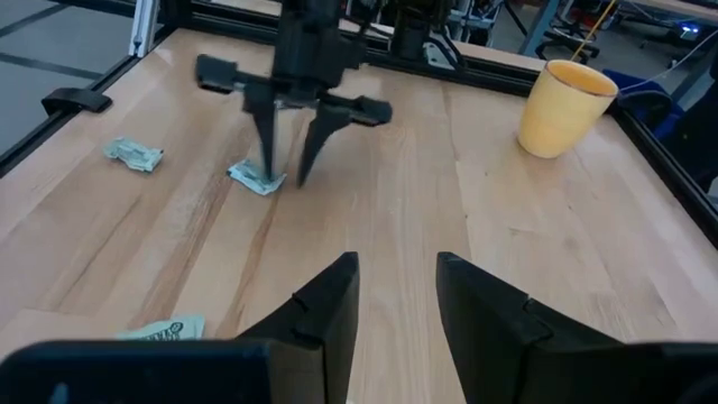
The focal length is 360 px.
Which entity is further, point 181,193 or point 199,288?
point 181,193

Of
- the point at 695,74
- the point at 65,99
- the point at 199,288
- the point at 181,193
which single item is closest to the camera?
the point at 199,288

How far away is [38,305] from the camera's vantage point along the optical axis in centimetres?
25.3

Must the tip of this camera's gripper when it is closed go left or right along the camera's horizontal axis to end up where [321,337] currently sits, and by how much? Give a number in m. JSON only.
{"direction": "left", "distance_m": 0.017}

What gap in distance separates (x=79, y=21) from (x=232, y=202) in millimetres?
2846

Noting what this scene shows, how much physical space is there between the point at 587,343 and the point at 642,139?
2.086 feet

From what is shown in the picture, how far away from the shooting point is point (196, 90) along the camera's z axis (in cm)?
44.9

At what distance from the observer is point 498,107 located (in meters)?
0.56

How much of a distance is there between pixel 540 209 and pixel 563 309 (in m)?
0.13

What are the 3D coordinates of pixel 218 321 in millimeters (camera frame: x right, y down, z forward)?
(-105, 85, 264)

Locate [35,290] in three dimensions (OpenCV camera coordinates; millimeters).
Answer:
(-235, 61, 259)

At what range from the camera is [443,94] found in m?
0.56

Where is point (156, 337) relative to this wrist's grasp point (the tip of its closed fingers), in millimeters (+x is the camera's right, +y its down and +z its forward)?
(-149, 71, 135)

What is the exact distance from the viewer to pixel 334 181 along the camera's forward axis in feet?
1.25

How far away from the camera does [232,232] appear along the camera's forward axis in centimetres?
31.5

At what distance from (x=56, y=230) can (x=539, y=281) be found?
414mm

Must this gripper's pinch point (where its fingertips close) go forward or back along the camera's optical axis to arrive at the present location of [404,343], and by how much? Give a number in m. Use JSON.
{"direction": "forward", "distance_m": 0.165}

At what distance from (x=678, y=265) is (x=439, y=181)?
10.42 inches

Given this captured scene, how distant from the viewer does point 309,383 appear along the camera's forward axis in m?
0.05

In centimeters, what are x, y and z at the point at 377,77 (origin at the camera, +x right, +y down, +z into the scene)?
(2.4, -19.4, 55.6)

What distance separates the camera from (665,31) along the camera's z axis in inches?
142.07

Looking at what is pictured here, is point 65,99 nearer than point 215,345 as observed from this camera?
No

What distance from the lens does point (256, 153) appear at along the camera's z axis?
0.39 m

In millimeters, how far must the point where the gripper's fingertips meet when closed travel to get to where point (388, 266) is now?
213

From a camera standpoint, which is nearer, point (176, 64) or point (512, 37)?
point (176, 64)

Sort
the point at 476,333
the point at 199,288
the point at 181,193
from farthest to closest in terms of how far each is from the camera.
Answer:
1. the point at 181,193
2. the point at 199,288
3. the point at 476,333

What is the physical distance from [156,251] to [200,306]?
0.06 meters
